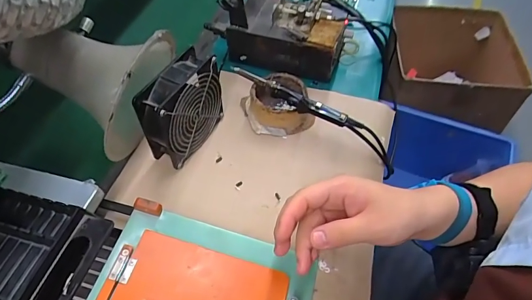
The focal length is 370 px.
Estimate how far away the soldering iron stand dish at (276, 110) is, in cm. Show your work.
Endpoints: (246, 116), (314, 116)
Physical span: about 10.1 cm
Span in the image = 314 - 246 = 68 px
Depth = focal length * physical span / span in the image = 370 * 10.1 / 68 = 55.0 cm
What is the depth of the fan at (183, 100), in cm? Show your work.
Endpoints: (145, 138), (219, 72)
Physical span: about 13.2 cm
Span in the image = sqrt((219 - 145)^2 + (138 - 72)^2) = 99 px
Depth = focal length * physical span / span in the image = 370 * 13.2 / 99 = 49.3 cm
